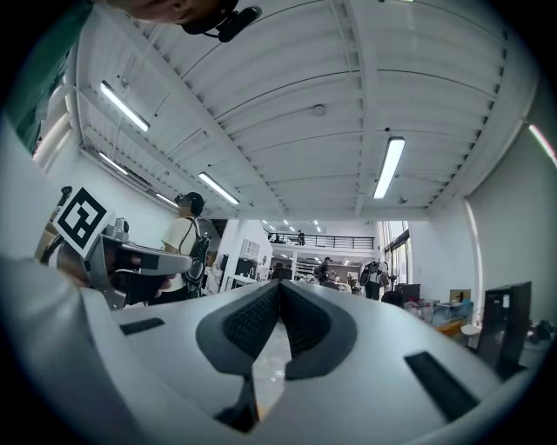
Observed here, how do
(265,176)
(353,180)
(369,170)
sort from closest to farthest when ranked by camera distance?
1. (369,170)
2. (353,180)
3. (265,176)

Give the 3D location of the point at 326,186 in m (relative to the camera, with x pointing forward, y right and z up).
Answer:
(2.576, 0.942, 0.618)

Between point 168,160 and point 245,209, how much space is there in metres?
2.738

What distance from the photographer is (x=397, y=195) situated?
2270mm

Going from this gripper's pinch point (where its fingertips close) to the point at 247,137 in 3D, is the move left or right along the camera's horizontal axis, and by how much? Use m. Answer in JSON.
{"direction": "left", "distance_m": 0.503}

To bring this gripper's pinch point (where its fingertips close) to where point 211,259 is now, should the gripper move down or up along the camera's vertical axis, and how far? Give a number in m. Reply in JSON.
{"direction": "down", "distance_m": 1.489}

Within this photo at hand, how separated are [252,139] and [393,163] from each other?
1.989 meters

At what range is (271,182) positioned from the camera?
279.2cm

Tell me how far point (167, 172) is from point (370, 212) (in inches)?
221.83

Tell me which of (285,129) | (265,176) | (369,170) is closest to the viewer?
(285,129)

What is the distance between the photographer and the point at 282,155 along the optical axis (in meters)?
2.042

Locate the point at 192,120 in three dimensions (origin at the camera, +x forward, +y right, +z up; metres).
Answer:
(1.530, -1.363, 1.490)

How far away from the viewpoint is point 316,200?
10.369ft

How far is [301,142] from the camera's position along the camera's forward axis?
1755 millimetres

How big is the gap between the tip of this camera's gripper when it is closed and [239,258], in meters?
4.480

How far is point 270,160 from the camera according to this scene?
220.1 centimetres

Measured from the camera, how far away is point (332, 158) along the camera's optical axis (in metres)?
1.897

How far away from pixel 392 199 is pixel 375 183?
796 millimetres

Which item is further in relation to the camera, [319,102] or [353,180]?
[353,180]

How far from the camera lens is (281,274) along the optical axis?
369.6 centimetres

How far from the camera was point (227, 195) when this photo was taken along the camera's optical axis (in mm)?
2987

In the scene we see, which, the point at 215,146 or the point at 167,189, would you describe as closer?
the point at 215,146

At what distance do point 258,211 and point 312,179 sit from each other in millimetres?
2328

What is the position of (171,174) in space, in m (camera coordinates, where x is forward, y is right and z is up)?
(3.053, -3.146, 1.221)

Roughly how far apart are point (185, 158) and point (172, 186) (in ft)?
6.996

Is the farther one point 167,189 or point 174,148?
point 167,189

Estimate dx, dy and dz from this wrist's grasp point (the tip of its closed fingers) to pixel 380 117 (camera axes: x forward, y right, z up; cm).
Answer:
(99.2, 118.5, 122.0)
